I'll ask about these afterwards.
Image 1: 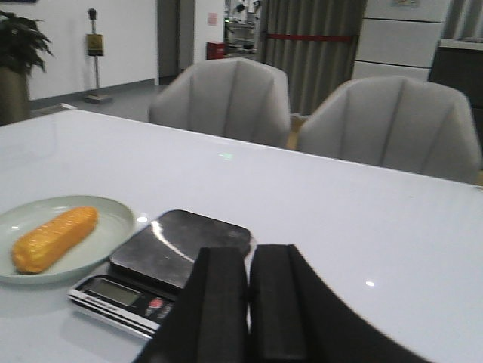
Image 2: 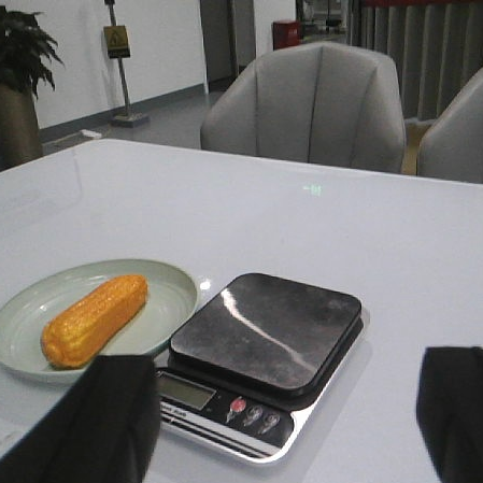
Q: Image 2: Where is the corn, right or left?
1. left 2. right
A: 1
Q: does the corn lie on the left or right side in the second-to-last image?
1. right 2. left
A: 2
